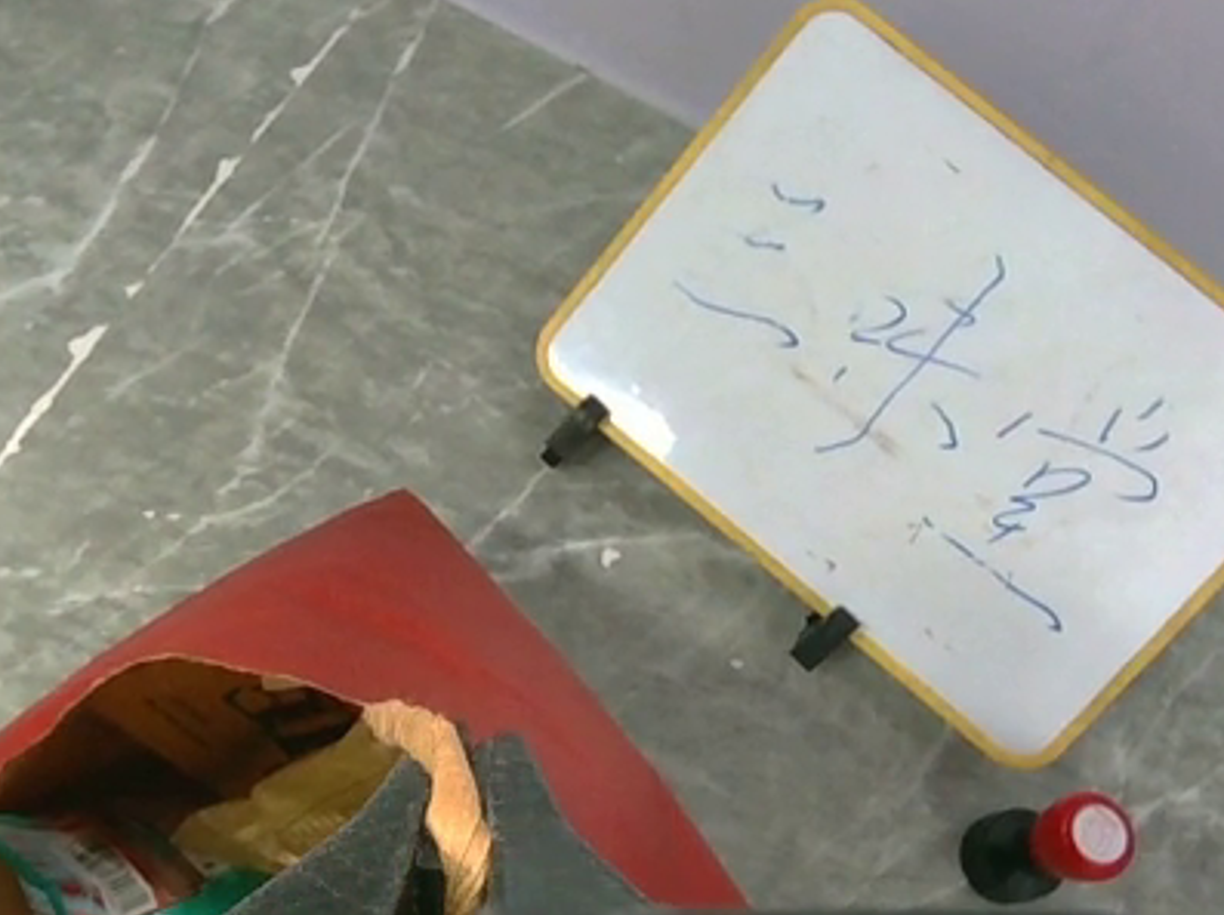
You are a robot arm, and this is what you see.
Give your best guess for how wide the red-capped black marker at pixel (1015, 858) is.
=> 32 mm
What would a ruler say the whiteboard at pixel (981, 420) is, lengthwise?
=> 297 mm
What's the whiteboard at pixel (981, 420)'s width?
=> 210 mm
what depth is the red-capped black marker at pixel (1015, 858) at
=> 519 mm
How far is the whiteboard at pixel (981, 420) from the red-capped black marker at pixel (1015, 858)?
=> 190 mm
